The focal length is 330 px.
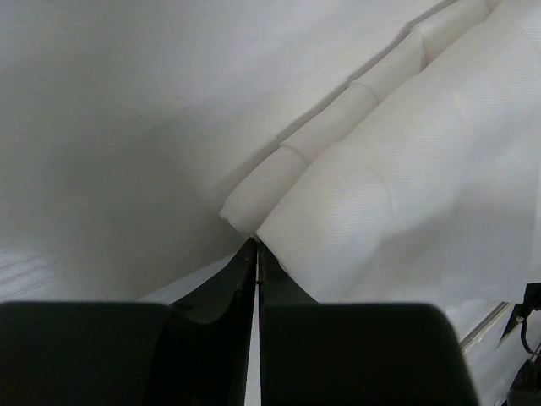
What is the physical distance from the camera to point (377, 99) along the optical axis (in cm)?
14.9

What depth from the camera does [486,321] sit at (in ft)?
1.49

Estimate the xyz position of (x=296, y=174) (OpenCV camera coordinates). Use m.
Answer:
(0.010, -0.013, 0.135)

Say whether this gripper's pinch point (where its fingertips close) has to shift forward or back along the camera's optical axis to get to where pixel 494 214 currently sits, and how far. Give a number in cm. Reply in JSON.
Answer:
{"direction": "forward", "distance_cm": 2.1}

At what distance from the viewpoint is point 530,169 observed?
0.16 meters

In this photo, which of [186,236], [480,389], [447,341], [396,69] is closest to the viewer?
[447,341]

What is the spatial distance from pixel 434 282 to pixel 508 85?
107 mm

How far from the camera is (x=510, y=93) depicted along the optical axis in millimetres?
128

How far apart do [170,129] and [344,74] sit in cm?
8.0

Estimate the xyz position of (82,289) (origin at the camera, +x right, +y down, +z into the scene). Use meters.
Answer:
(-0.066, 0.029, 0.116)

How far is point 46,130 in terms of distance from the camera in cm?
9.2

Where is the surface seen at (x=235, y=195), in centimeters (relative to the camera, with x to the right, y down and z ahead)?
(-1.4, -0.4, 13.5)

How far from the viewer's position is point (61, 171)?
98mm

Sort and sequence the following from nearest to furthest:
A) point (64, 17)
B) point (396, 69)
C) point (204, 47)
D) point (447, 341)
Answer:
point (447, 341)
point (64, 17)
point (204, 47)
point (396, 69)

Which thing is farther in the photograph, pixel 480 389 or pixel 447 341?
pixel 480 389

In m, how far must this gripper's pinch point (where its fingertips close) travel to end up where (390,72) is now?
0.10

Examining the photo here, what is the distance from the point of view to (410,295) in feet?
0.60

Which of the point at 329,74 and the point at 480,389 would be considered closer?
the point at 329,74

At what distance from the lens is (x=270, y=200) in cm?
13.2

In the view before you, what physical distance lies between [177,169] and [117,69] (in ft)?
0.12

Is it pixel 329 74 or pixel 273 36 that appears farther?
pixel 329 74

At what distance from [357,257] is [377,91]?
0.08 m

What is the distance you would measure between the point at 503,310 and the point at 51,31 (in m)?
0.59

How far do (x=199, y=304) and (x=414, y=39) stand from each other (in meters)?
0.15

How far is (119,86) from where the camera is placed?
98 millimetres

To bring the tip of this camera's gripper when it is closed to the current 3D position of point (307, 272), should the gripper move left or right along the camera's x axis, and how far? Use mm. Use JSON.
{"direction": "right", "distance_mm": 19}

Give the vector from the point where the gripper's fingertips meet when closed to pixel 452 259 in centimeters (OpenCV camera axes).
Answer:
(10.5, 1.2, 3.0)
